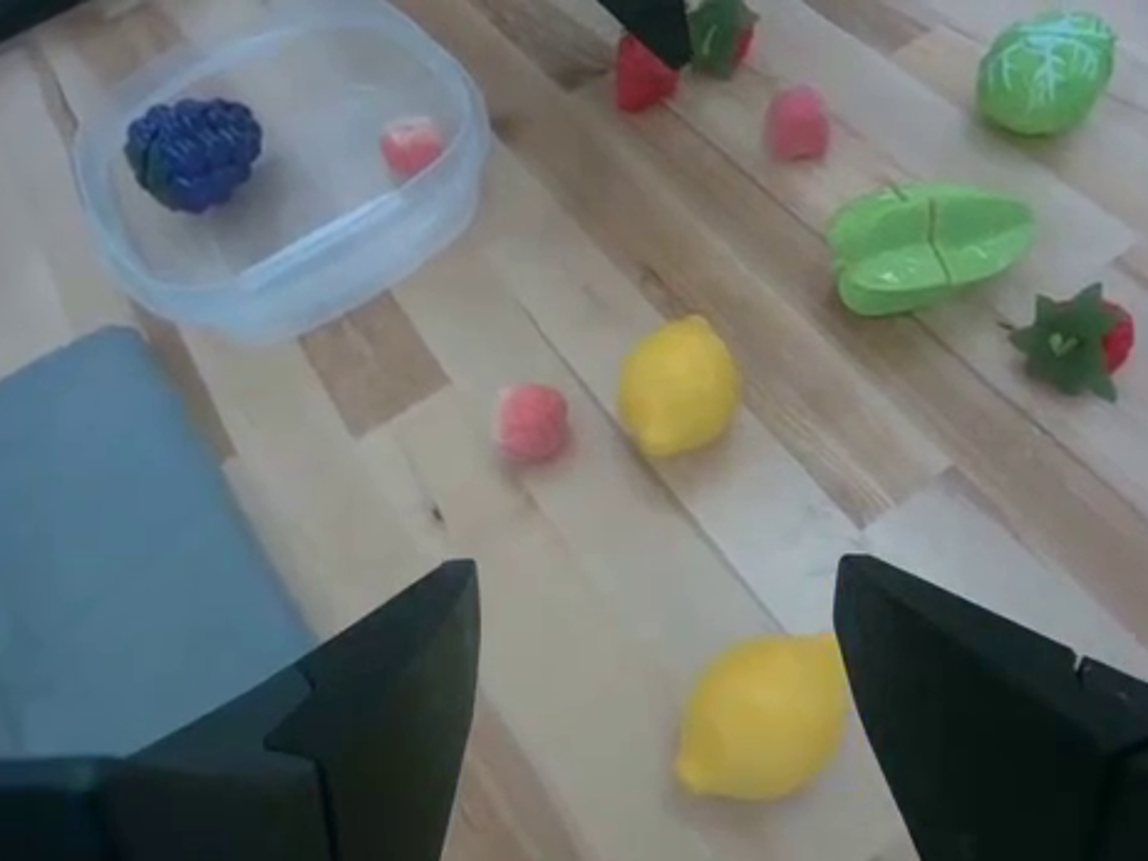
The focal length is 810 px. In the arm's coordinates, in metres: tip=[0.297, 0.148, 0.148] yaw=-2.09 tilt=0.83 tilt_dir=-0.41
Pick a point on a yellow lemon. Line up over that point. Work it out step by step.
Yellow lemon: at (769, 700)
Spot straight below the gripper: (680, 727)
Gap right in the picture: about 0.024 m
Gap up in the picture: about 0.006 m
Picture right, in the arm's axes = (cos(yaw), sin(yaw)) = (cos(-2.09), sin(-2.09)) = (-0.496, -0.868)
Picture up, in the arm's axes = (-sin(yaw), cos(yaw)) = (0.868, -0.496)
Move = gap right * picture right + gap up * picture up = 0.024 * (-0.496, -0.868) + 0.006 * (0.868, -0.496) = (-0.007, -0.024) m
New position = tip + move = (0.297, 0.148) + (-0.007, -0.024) = (0.290, 0.124) m
Distance to move = sqrt((-0.007)^2 + (-0.024)^2) = 0.025 m
Lined up before moving (within 0.02 m)? 0.025 >= 0.02, so no
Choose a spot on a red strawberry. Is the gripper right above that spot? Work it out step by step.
Red strawberry: at (643, 75)
Spot straight below the gripper: (680, 727)
Gap right in the picture: about -0.003 m
Gap up in the picture: about 0.294 m
Picture right, in the arm's axes = (cos(yaw), sin(yaw)) = (cos(-2.09), sin(-2.09)) = (-0.496, -0.868)
Picture up, in the arm's axes = (-sin(yaw), cos(yaw)) = (0.868, -0.496)
Move = gap right * picture right + gap up * picture up = -0.003 * (-0.496, -0.868) + 0.294 * (0.868, -0.496) = (0.257, -0.143) m
New position = tip + move = (0.297, 0.148) + (0.257, -0.143) = (0.554, 0.005) m
Distance to move = sqrt(0.257^2 + (-0.143)^2) = 0.294 m
Lined up (within 0.02 m)? 0.294 >= 0.02, so no
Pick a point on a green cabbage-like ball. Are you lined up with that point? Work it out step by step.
Green cabbage-like ball: at (1045, 70)
Spot straight below the gripper: (680, 727)
Gap right in the picture: about 0.159 m
Gap up in the picture: about 0.248 m
Picture right, in the arm's axes = (cos(yaw), sin(yaw)) = (cos(-2.09), sin(-2.09)) = (-0.496, -0.868)
Picture up, in the arm's axes = (-sin(yaw), cos(yaw)) = (0.868, -0.496)
Move = gap right * picture right + gap up * picture up = 0.159 * (-0.496, -0.868) + 0.248 * (0.868, -0.496) = (0.136, -0.261) m
New position = tip + move = (0.297, 0.148) + (0.136, -0.261) = (0.433, -0.113) m
Distance to move = sqrt(0.136^2 + (-0.261)^2) = 0.294 m
Lined up (within 0.02 m)? 0.294 >= 0.02, so no
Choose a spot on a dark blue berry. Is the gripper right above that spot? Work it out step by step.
Dark blue berry: at (192, 150)
Spot straight below the gripper: (680, 727)
Gap right in the picture: about -0.206 m
Gap up in the picture: about 0.250 m
Picture right, in the arm's axes = (cos(yaw), sin(yaw)) = (cos(-2.09), sin(-2.09)) = (-0.496, -0.868)
Picture up, in the arm's axes = (-sin(yaw), cos(yaw)) = (0.868, -0.496)
Move = gap right * picture right + gap up * picture up = -0.206 * (-0.496, -0.868) + 0.250 * (0.868, -0.496) = (0.319, 0.055) m
New position = tip + move = (0.297, 0.148) + (0.319, 0.055) = (0.616, 0.203) m
Distance to move = sqrt(0.319^2 + 0.055^2) = 0.324 m
Lined up (within 0.02 m)? 0.324 >= 0.02, so no
